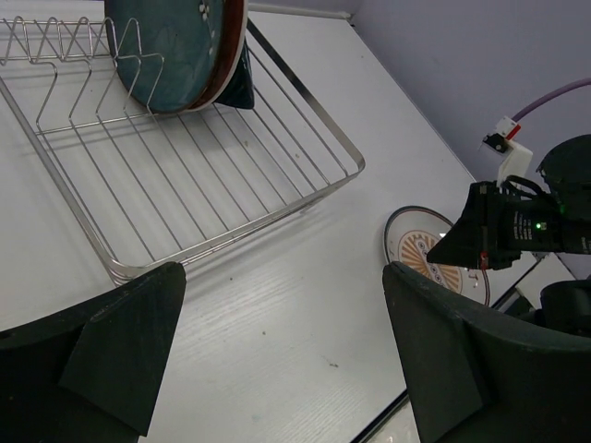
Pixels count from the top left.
Straight-line distance, gripper fingertips to the rack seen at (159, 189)? A rough figure will do. Tell me briefly.
=> Approximately 31cm.
Work out how far the teal plate seen at (179, 29) is from the camera's viewpoint. A rough figure will do. Tell me briefly.
=> Estimated at 38cm.
In this wrist-cam shot, is the teal plate seen at (179, 29) on the left or the right side of the fingers? Tell me briefly.
=> Confirmed: left.
